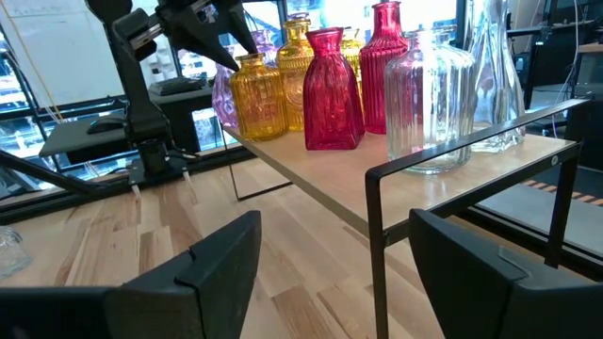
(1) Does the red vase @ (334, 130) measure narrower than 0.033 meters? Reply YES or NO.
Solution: NO
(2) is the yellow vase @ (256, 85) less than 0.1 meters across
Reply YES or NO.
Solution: YES
